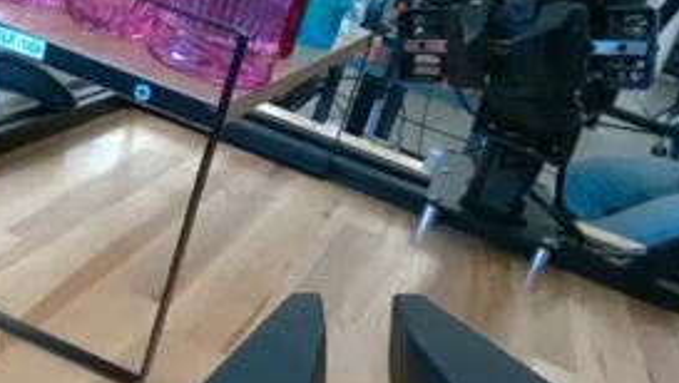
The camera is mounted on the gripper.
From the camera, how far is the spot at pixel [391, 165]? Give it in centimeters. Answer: The camera is 82.9 cm from the spot at pixel [391, 165].
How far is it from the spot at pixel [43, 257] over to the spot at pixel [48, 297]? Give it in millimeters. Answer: ~42 mm
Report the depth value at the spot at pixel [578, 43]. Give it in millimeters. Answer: I'd estimate 570 mm.
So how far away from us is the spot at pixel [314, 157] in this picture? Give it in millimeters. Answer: The camera is 784 mm from the spot at pixel [314, 157].
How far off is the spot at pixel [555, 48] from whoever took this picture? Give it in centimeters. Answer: That's 57.1 cm.
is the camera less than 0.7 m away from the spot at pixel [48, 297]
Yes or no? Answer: yes
